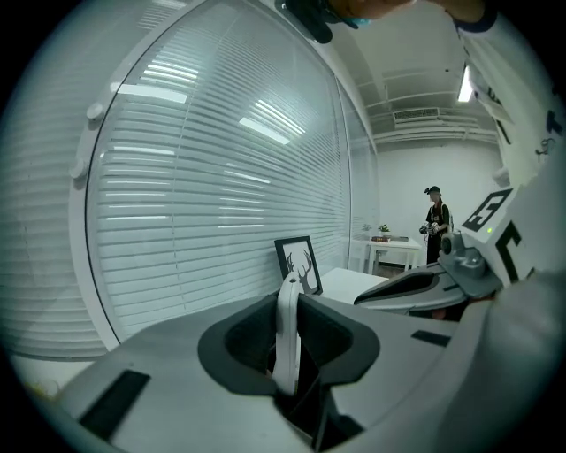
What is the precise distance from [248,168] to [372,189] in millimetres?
1968

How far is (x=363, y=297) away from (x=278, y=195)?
0.337m

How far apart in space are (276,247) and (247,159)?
0.242 m

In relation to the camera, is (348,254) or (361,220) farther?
(361,220)

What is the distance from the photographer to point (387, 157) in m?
2.244

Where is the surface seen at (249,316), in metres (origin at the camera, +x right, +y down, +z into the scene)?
(-0.021, 0.053, 0.069)

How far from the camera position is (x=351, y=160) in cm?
89.0

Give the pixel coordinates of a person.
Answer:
(434,221)

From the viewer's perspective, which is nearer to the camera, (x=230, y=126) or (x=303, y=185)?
(x=230, y=126)

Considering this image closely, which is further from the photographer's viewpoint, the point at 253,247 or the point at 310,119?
the point at 310,119

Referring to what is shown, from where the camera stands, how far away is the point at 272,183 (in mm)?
374

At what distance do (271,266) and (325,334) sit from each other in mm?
331

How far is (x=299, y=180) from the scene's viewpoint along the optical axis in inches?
18.16

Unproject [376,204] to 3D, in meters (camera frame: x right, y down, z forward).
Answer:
(1.509, -0.371, 1.934)

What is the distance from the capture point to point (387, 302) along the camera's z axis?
3.74 inches

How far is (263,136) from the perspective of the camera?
33.7cm

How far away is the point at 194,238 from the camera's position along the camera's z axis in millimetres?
232

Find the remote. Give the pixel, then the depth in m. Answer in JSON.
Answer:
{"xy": [287, 341], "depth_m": 0.084}

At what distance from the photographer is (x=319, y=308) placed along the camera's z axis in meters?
0.075
